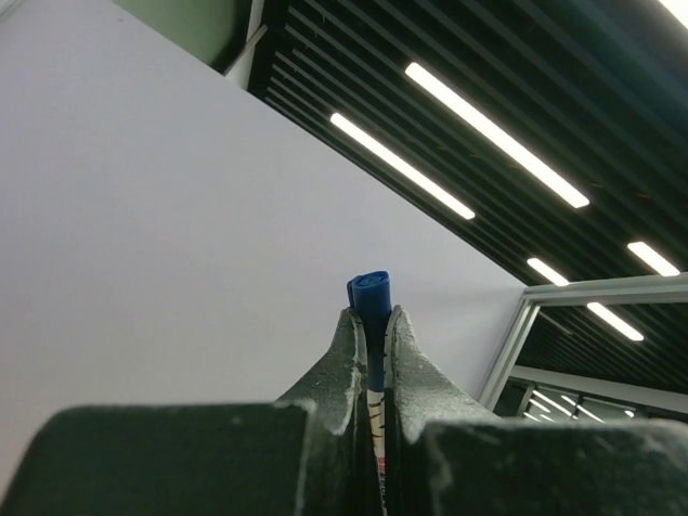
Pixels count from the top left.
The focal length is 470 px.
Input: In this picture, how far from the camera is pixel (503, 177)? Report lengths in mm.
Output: 2636 mm
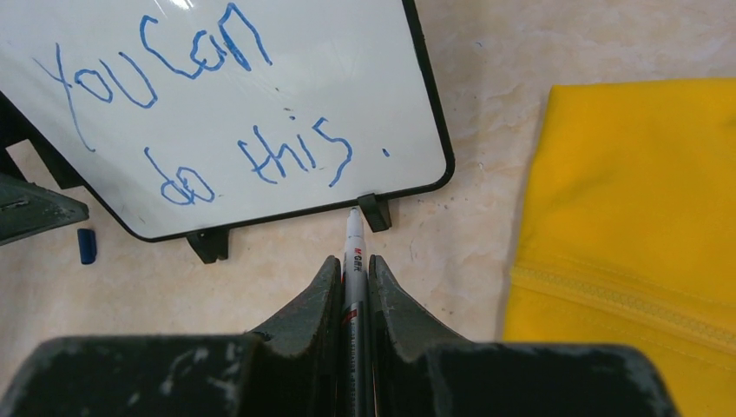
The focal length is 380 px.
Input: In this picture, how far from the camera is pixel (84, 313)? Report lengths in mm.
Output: 379 mm
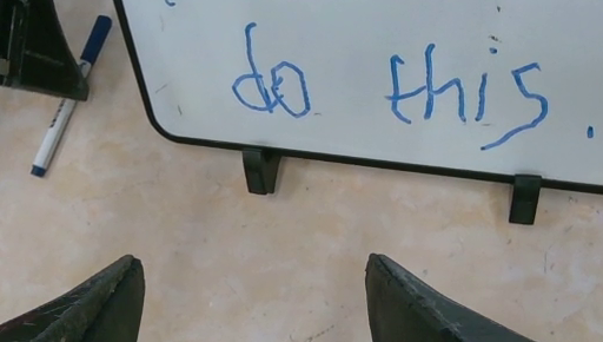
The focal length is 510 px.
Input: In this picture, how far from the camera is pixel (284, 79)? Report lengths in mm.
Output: 290 mm
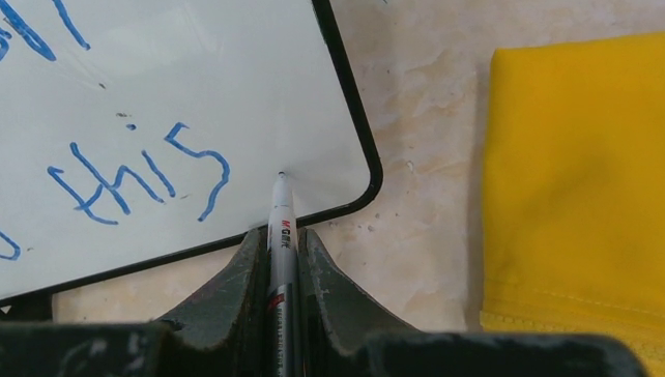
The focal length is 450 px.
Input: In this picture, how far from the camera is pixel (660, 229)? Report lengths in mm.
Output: 181 mm
